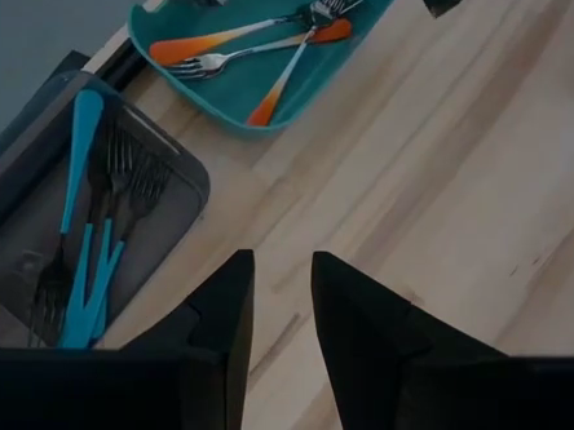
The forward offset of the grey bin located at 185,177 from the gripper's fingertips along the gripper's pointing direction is 24.6 centimetres.
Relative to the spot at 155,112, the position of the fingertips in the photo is lower.
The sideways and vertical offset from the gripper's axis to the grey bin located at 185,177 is 6.8 centimetres to the left and 4.7 centimetres down.
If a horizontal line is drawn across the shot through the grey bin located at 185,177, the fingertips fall below it.
